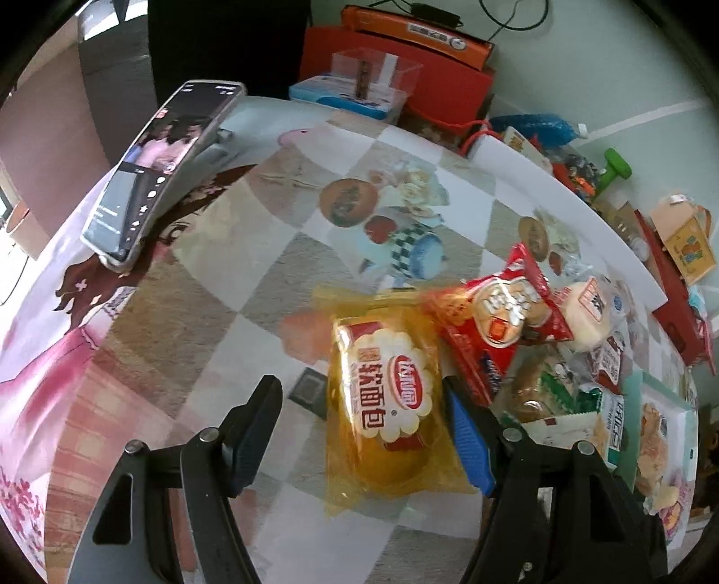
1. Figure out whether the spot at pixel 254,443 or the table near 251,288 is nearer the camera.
The spot at pixel 254,443.
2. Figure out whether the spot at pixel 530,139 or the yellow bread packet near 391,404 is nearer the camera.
The yellow bread packet near 391,404.
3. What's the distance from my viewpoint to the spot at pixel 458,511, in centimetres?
Roughly 11.6 centimetres.
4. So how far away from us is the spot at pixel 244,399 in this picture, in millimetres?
Roughly 122 millimetres.
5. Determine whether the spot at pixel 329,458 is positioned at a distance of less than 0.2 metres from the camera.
Yes.
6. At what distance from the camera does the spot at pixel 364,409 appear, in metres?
Roughly 0.103 metres.
